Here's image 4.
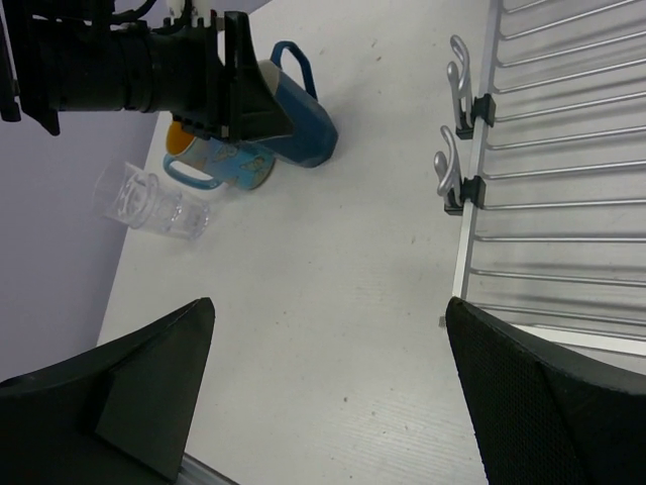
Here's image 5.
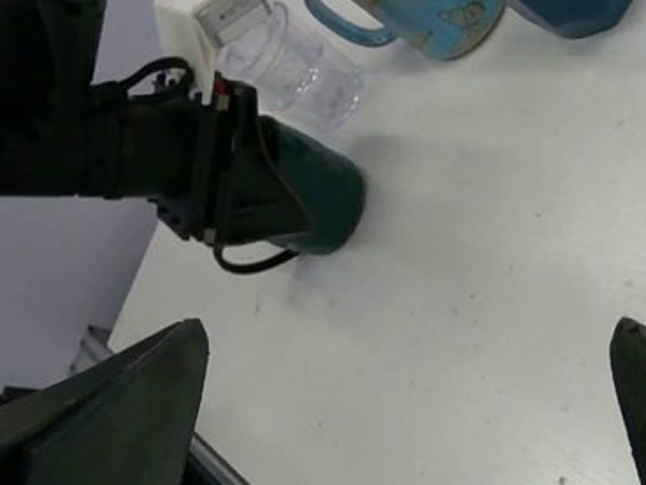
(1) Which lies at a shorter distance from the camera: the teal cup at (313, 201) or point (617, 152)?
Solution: Point (617, 152)
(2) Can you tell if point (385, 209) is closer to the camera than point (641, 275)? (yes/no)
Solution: No
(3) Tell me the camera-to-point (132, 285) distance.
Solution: 85.6 cm
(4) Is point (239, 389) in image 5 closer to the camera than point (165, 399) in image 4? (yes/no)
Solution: No
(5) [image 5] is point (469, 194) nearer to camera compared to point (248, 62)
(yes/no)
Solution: Yes
